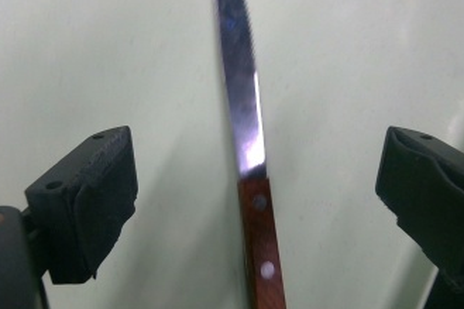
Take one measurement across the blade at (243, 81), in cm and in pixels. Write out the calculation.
True size ≈ 1.5 cm
Edge pixels: (226, 83), (257, 80)
Size in the image = √((257 − 226)² + (83 − 80)²) = 31 px
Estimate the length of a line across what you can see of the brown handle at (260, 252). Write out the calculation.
True size ≈ 1.3 cm
Edge pixels: (246, 254), (276, 250)
Size in the image = √((276 − 246)² + (254 − 250)²) = 30 px
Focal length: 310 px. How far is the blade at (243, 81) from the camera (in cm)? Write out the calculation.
Depth = focal length × true size / size in the image = 310 × 1.5 / 31 = 15.0 cm
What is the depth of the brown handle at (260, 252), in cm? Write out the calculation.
Depth = focal length × true size / size in the image = 310 × 1.3 / 30 = 13.4 cm
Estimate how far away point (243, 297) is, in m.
0.133
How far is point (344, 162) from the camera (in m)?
0.150
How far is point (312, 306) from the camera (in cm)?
14.1
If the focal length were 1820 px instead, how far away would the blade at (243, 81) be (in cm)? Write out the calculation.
Depth = focal length × true size / size in the image = 1820 × 1.5 / 31 = 88.1 cm
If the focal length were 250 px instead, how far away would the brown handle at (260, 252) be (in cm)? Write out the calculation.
Depth = focal length × true size / size in the image = 250 × 1.3 / 30 = 10.8 cm
